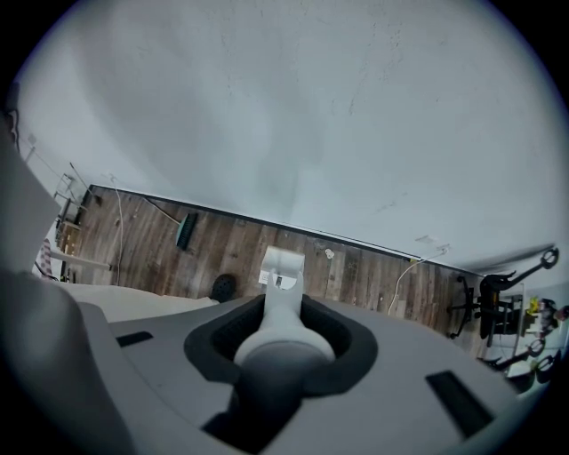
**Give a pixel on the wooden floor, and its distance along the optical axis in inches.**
x=374, y=266, 31.3 in

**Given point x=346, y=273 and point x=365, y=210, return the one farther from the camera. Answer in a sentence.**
Checking point x=346, y=273 against point x=365, y=210, the farther from the camera turns out to be point x=346, y=273.

